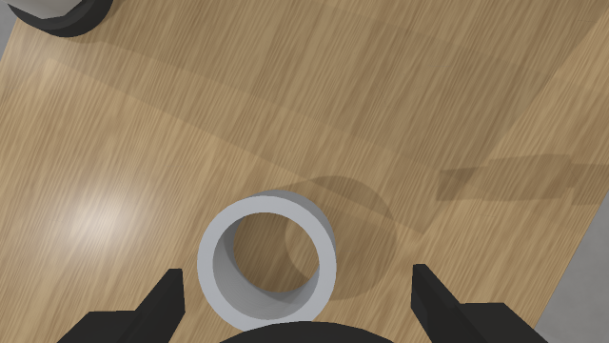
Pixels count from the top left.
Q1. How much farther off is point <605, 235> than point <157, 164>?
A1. 26.1 inches

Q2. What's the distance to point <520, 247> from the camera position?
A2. 10.2 inches

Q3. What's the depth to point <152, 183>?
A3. 11.1 inches

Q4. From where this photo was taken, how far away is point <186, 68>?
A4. 10.9 inches

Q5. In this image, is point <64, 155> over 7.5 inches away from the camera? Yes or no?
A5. Yes

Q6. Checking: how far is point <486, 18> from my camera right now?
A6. 10.0 inches

